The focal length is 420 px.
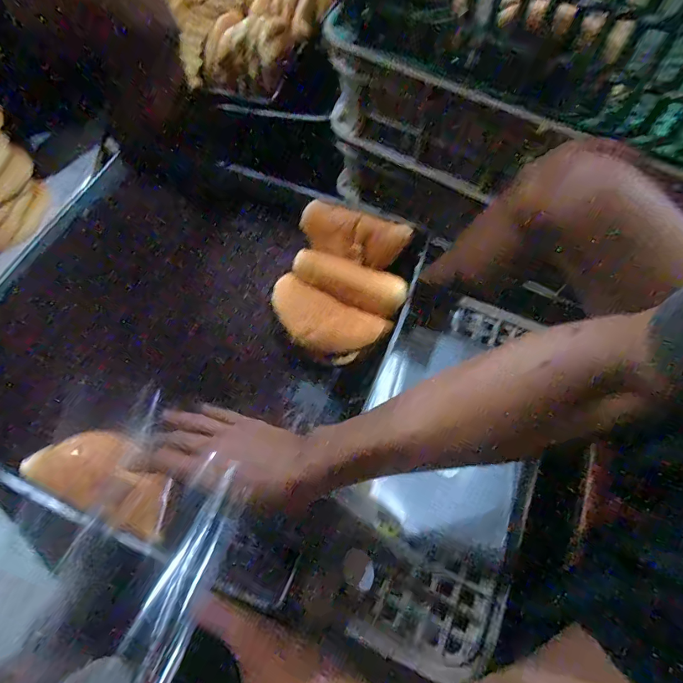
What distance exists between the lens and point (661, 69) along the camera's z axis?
1.172 feet

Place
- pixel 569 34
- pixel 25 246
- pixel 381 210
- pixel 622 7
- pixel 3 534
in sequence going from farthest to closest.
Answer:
pixel 381 210
pixel 25 246
pixel 3 534
pixel 569 34
pixel 622 7

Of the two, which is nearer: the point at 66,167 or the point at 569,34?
the point at 569,34

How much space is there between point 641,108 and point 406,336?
322 millimetres

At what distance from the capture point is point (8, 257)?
0.54 meters

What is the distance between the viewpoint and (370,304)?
0.51 metres

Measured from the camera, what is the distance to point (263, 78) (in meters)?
0.70

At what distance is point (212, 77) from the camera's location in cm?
70.1

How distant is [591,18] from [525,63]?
73 millimetres

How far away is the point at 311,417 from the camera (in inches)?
19.38

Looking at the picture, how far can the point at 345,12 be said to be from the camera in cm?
47.3

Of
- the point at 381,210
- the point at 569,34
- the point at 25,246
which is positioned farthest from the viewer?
the point at 381,210

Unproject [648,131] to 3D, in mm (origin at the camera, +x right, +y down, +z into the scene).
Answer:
(298, -203, 407)

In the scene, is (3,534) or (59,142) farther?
(59,142)

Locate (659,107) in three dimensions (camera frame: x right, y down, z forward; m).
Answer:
(0.291, -0.214, 0.384)

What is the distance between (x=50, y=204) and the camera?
0.57m

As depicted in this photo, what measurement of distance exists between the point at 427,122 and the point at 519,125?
114 millimetres

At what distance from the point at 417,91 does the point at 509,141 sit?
0.407 ft

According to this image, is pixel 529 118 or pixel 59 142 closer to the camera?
pixel 529 118

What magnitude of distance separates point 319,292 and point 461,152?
25.6cm

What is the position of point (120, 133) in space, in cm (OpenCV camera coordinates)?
(-31.7, -29.8, 60.2)

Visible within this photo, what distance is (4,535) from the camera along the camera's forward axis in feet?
1.42

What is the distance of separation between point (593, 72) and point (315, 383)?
0.42 m
